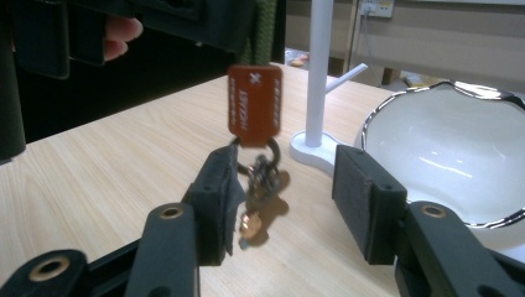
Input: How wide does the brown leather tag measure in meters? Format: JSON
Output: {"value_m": 0.023}
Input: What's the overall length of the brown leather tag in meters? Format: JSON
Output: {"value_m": 0.036}
